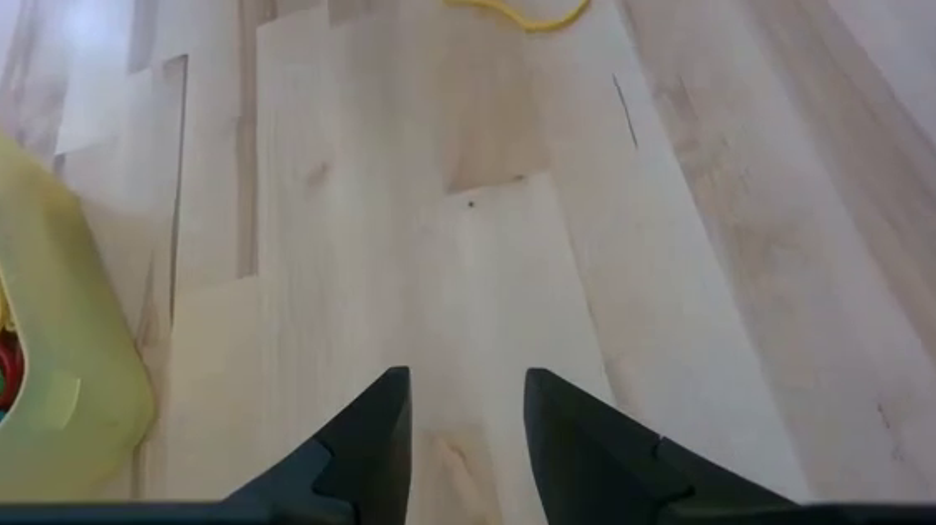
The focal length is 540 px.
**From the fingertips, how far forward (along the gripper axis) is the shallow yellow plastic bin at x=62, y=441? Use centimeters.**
5.7cm

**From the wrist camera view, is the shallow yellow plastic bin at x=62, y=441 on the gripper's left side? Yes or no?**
yes

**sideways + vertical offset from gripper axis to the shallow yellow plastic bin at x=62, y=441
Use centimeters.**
left: 13.3cm, then down: 5.3cm

